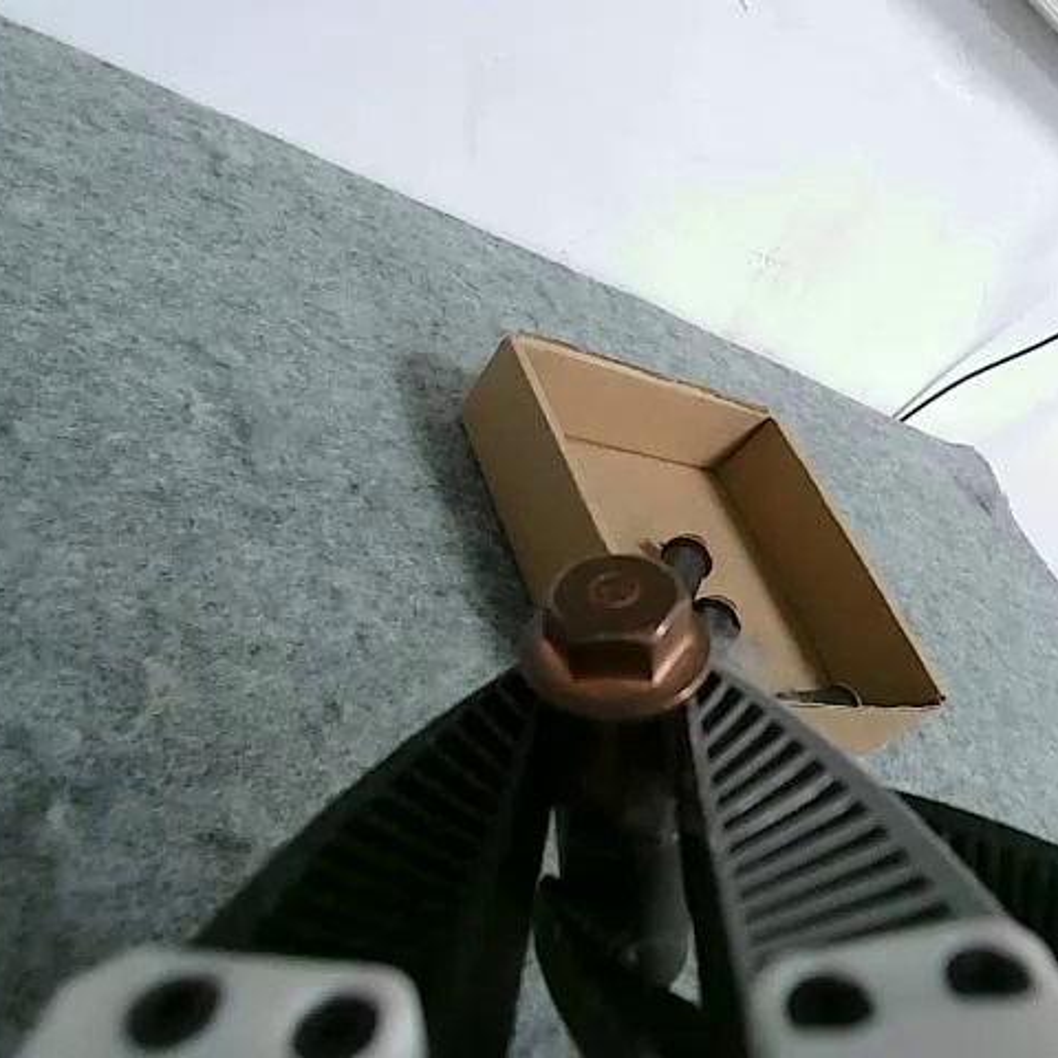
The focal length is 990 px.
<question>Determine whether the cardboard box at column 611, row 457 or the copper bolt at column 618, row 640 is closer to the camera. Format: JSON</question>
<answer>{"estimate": "copper bolt"}</answer>
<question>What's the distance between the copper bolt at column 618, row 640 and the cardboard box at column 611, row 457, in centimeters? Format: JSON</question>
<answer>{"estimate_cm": 31.0}</answer>
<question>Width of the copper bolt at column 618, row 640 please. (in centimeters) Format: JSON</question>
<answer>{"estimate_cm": 2.1}</answer>
